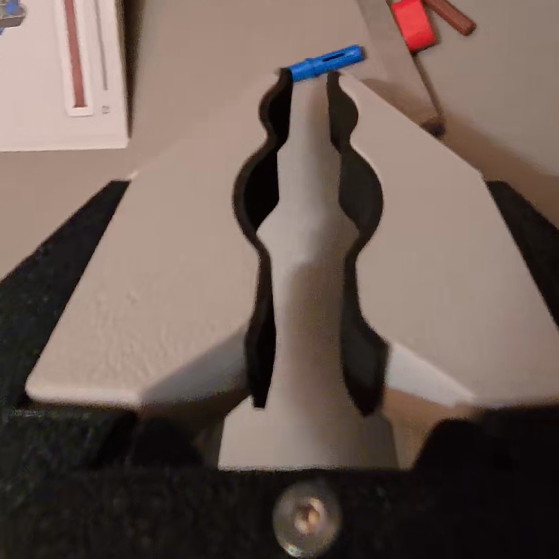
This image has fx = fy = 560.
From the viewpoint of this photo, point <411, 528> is 5.6 cm away.
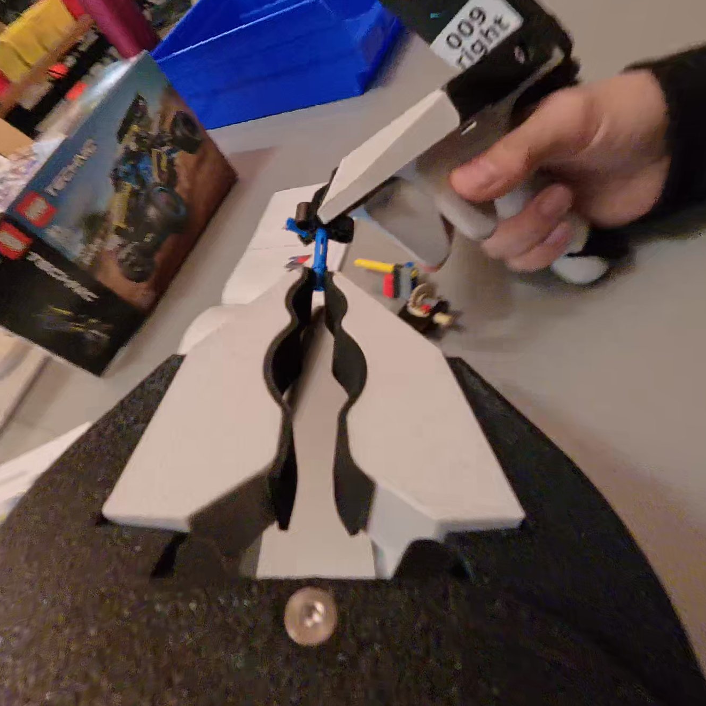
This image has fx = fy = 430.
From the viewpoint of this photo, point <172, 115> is 37.0 cm away.
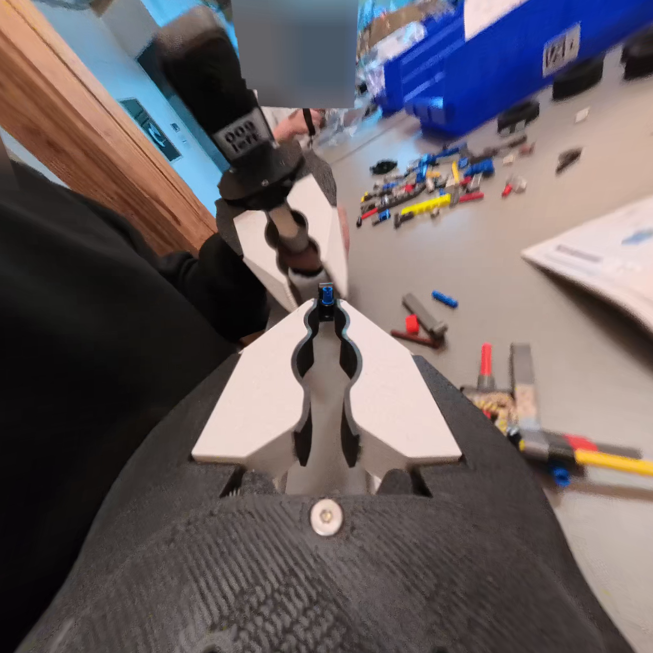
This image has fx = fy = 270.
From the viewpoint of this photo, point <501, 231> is 23.1 cm away.
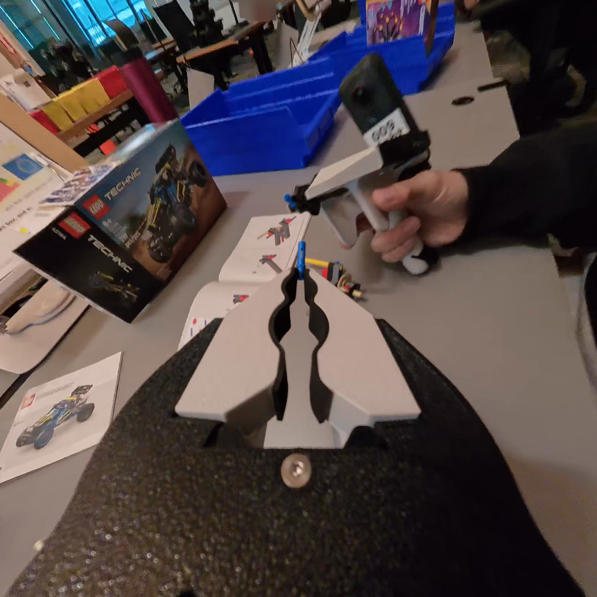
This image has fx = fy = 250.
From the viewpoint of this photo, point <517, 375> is 18.8 cm away.
